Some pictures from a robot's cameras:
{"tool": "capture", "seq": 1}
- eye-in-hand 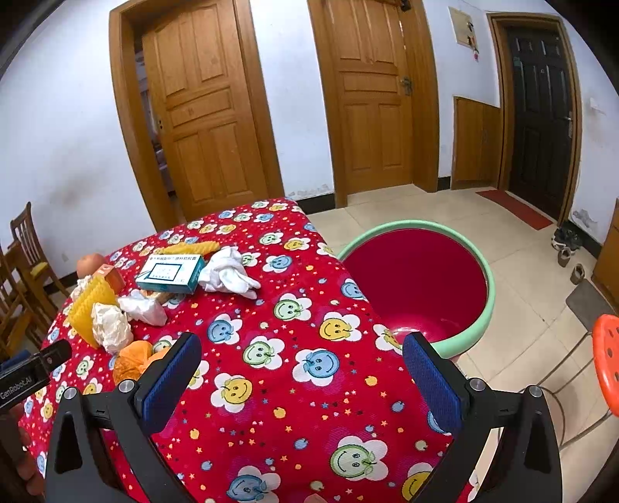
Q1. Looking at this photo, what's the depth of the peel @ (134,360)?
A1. ~0.172 m

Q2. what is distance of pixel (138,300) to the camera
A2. ~0.229 m

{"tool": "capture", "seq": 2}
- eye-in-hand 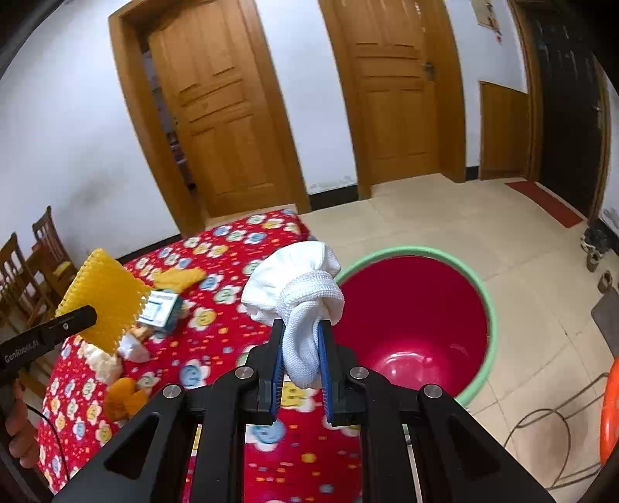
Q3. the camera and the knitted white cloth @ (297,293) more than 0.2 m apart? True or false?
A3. false

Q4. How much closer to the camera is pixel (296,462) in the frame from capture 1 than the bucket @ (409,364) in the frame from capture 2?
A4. 0.286 m

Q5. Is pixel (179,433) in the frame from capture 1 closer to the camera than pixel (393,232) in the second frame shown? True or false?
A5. true

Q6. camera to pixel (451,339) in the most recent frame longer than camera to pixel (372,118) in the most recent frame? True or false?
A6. false

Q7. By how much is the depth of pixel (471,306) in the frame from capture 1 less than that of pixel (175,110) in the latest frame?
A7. 1.042 m

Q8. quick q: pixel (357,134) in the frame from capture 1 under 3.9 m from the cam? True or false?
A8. true

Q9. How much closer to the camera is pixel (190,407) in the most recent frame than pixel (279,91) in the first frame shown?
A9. 1.108 m

